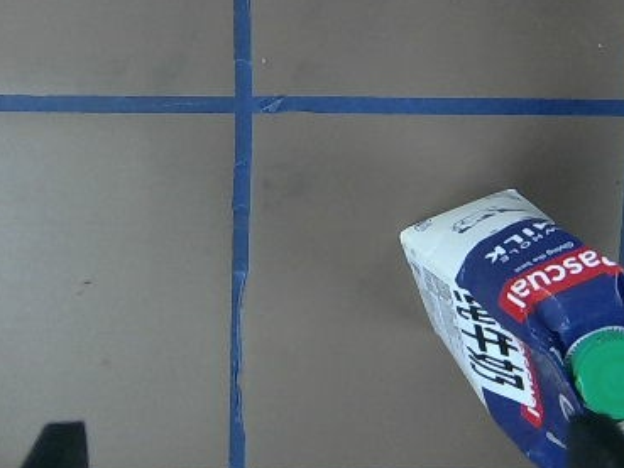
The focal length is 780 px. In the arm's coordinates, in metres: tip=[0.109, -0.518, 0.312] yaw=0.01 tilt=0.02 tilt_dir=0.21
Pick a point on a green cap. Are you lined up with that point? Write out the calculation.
Green cap: pixel (623, 375)
Going straight down, the gripper lands at: (277, 202)
Gap right in the image ≈ 0.124 m
Gap up in the image ≈ -0.038 m
Image right, in the arm's axes = (cos(yaw), sin(yaw)) = (cos(0.01), sin(0.01)) = (1.000, 0.010)
Image up, in the arm's axes = (-sin(yaw), cos(yaw)) = (-0.010, 1.000)
Move = gap right × image right + gap up × image up = 0.124 × (1.000, 0.010) + (-0.038) × (-0.010, 1.000) = (0.124, -0.037) m
Goal = tip + move = (0.109, -0.518) + (0.124, -0.037) = (0.233, -0.555) m
Length of the move = √(0.124² + (-0.037)²) = 0.129 m
Lined up (within 0.02 m)? 0.129 ≥ 0.02, so no
